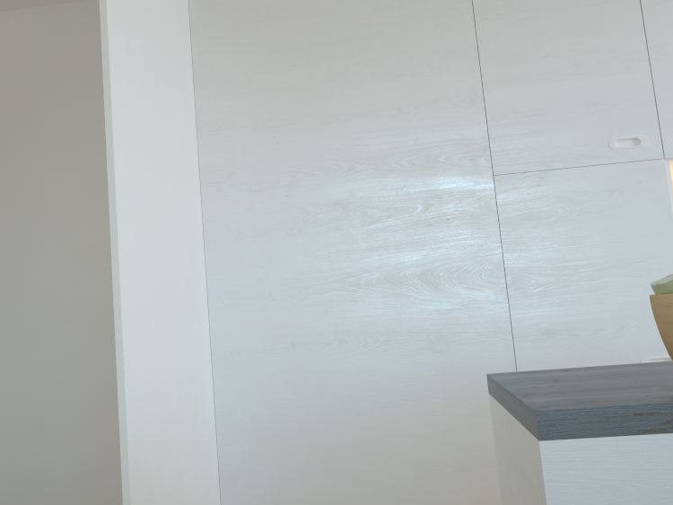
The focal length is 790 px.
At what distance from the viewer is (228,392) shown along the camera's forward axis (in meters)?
2.96

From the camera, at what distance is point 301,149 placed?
9.85ft

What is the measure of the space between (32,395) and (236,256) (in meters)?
1.36

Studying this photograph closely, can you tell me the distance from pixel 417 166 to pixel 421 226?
225 mm

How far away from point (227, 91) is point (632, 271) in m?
1.63

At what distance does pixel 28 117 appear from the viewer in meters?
3.73

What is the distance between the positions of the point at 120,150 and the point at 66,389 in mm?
1875

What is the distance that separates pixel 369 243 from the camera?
2960 mm

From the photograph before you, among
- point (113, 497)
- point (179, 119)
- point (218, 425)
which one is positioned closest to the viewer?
point (179, 119)

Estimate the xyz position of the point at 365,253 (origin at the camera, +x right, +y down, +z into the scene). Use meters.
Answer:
(0.11, 0.00, 2.96)

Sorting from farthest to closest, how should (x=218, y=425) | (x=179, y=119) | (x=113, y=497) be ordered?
(x=113, y=497) → (x=218, y=425) → (x=179, y=119)

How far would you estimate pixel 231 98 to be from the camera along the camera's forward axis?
9.96 feet

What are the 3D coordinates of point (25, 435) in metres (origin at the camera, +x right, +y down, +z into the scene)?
(-1.42, 0.84, 3.63)

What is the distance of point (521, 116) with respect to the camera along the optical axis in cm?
295

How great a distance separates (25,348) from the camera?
3652mm

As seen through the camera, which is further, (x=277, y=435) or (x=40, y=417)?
(x=40, y=417)

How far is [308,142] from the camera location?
300cm

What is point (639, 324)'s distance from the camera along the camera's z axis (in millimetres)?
2872

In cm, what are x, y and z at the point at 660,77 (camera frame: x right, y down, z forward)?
(118, -64, 292)

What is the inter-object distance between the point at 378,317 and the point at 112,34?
140cm

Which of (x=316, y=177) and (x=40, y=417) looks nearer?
(x=316, y=177)

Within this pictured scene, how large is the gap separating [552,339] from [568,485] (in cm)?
183

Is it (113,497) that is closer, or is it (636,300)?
(636,300)
